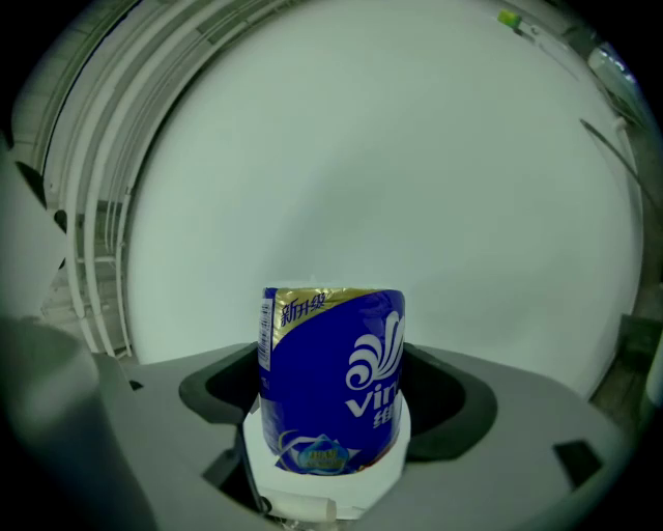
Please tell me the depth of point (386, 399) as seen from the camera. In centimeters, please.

7.5 cm

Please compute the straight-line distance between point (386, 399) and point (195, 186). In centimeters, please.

56.6 cm

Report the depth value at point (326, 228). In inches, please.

8.7 in

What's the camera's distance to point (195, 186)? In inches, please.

12.7 in

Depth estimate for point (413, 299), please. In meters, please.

0.192 m

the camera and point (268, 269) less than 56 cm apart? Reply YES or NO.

YES

